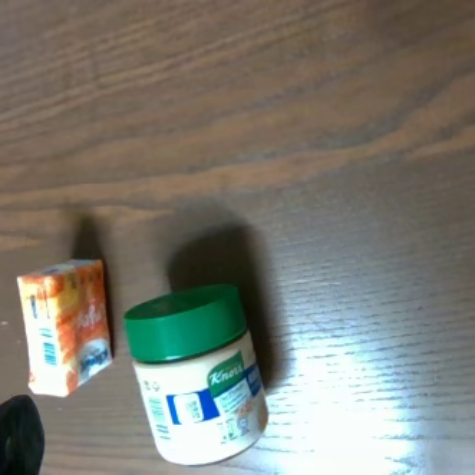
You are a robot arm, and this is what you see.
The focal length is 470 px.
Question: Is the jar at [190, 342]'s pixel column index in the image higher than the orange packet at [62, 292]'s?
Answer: yes

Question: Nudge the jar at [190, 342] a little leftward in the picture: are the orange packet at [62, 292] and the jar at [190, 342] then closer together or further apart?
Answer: closer together

